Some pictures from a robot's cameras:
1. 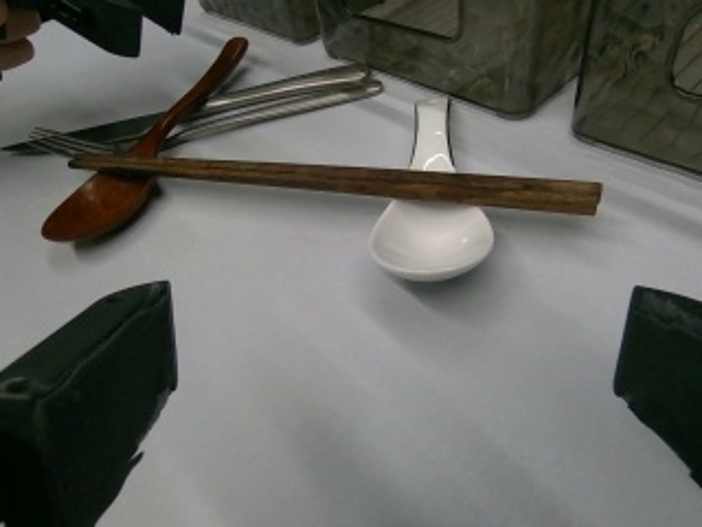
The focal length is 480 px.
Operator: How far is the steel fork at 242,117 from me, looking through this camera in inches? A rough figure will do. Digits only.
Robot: 10
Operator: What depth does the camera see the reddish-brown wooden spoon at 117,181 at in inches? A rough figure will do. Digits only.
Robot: 9
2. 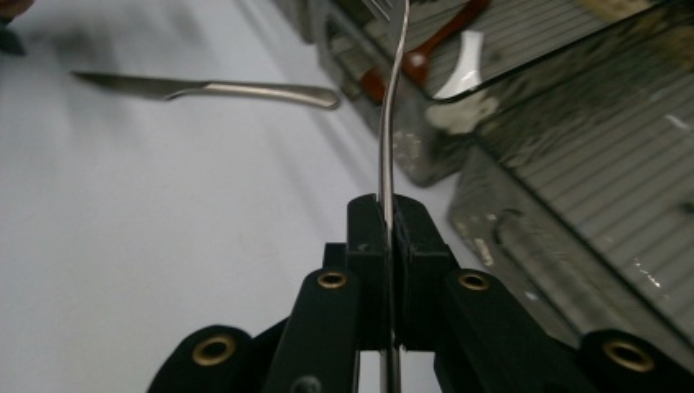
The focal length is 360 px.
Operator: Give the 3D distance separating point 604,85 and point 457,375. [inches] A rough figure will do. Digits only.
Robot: 10
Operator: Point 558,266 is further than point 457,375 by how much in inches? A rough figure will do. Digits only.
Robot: 3
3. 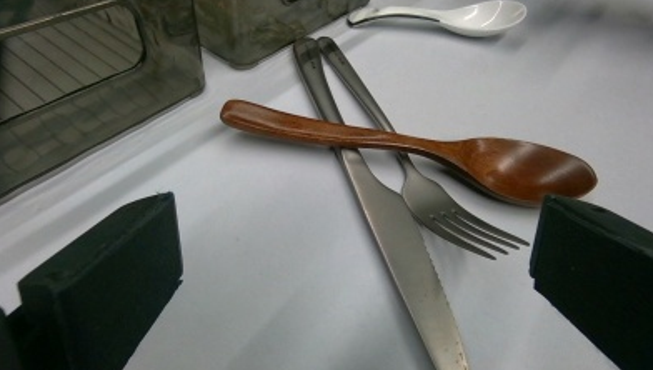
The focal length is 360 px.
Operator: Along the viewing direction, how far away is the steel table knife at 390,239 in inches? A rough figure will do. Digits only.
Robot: 6
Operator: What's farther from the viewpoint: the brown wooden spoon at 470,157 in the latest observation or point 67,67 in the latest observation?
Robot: point 67,67 in the latest observation
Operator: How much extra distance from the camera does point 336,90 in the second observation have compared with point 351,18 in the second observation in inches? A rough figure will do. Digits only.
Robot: 3
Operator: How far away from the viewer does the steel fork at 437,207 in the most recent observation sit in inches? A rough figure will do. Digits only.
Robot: 7
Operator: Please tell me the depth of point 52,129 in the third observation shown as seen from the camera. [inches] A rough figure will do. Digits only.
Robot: 6
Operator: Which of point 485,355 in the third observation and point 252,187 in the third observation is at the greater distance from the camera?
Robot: point 252,187 in the third observation
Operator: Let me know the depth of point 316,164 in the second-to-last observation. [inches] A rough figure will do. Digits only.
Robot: 10
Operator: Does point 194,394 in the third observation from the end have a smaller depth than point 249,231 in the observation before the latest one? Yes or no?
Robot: yes
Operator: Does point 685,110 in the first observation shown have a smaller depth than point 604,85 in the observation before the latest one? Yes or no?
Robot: yes
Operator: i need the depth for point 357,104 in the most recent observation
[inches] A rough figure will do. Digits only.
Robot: 9
